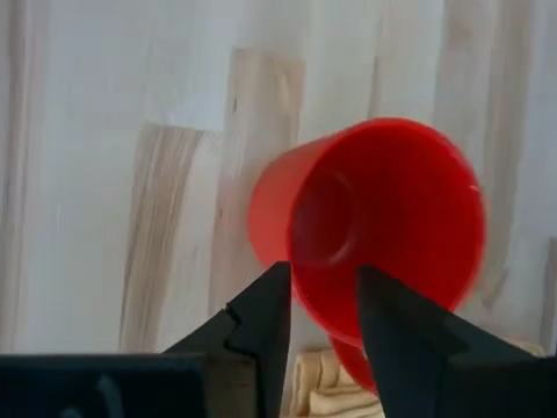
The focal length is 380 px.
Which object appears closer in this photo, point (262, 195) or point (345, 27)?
point (262, 195)

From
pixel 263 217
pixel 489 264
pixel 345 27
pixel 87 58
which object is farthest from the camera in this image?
pixel 489 264

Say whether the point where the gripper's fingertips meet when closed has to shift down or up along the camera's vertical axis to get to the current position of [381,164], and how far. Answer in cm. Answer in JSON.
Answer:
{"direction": "up", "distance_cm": 4.2}

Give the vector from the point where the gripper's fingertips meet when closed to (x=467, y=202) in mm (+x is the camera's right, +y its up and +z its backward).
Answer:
(63, 23, -41)

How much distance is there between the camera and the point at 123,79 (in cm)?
19.3

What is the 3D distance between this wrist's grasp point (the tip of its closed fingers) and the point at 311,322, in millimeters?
130

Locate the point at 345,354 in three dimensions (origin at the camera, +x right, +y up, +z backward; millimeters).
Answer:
(38, -84, -213)

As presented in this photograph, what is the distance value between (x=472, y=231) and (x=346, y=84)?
120 millimetres

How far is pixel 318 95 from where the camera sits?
22.2cm

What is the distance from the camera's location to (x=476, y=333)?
0.064 m

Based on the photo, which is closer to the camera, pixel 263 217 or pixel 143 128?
pixel 263 217

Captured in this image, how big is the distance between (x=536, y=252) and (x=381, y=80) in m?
0.178

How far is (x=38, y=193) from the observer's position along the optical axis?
186 mm

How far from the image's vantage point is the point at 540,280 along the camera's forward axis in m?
0.277

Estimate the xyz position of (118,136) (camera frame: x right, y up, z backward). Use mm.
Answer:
(-81, 37, -194)

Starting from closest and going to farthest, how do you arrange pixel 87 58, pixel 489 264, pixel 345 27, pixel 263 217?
1. pixel 263 217
2. pixel 87 58
3. pixel 345 27
4. pixel 489 264

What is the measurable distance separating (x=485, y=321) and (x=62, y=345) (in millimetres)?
270

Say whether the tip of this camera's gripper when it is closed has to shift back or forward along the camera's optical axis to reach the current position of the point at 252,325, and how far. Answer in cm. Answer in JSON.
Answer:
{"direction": "back", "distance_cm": 4.2}

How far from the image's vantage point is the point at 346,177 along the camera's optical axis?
0.215 m

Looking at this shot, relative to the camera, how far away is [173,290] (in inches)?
8.07

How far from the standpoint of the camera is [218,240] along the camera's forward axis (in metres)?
0.210

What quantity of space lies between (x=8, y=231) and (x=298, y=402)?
0.177 meters

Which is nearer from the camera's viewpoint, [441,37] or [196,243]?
[196,243]

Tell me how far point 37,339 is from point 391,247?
18.4 cm

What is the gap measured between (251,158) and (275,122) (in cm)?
2.5

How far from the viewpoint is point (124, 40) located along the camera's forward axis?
19.2cm

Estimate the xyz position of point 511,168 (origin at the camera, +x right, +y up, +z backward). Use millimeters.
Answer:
(168, 29, -263)
